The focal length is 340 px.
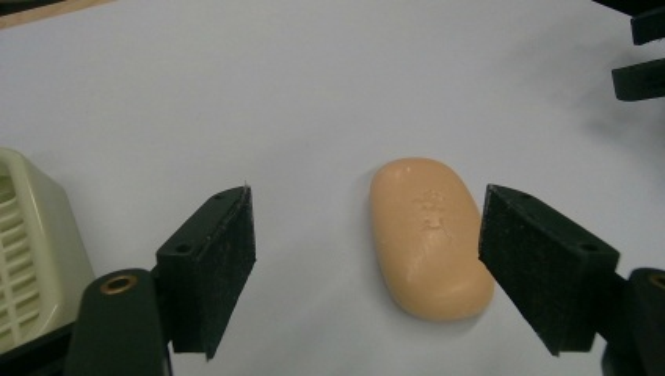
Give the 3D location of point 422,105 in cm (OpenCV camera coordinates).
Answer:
(6.8, -6.3, 25.8)

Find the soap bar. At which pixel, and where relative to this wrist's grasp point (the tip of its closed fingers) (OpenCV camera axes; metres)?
(427, 235), offset (0.036, 0.016, 0.051)

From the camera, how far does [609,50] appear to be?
1.024ft

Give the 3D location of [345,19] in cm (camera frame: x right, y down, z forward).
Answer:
(1.2, -16.2, 32.4)

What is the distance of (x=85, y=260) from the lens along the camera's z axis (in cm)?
17.1

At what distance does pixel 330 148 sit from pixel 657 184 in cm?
21.8

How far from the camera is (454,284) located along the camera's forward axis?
0.508 ft

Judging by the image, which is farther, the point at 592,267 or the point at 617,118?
the point at 617,118

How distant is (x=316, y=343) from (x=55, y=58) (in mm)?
302

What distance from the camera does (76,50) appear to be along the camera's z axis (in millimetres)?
280

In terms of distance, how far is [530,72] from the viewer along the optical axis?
0.288 metres

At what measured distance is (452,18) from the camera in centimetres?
33.4

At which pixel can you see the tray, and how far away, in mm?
(35, 253), 145 mm

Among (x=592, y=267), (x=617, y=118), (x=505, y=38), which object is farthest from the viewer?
(x=505, y=38)

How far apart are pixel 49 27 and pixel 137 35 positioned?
7.9 cm

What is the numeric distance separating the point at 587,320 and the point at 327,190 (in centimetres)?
15.3

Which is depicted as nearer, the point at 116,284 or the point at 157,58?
the point at 116,284

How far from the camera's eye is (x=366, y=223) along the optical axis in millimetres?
196

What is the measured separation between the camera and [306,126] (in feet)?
0.788
